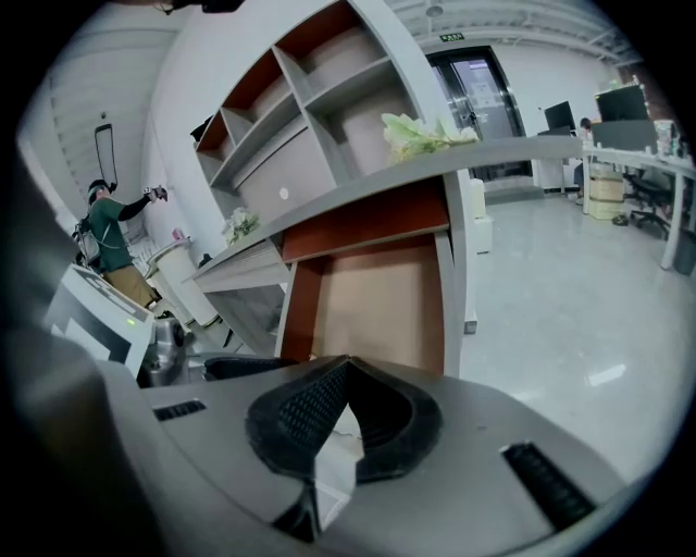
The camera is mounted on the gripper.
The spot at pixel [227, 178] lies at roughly 561 millimetres from the camera.
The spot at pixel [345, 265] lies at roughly 235 millimetres from the camera.
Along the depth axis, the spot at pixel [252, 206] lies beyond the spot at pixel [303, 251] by 459 millimetres.
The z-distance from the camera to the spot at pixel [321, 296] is 242 millimetres.
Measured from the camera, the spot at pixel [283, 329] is 194 millimetres away.
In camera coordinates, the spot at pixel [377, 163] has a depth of 416 millimetres.
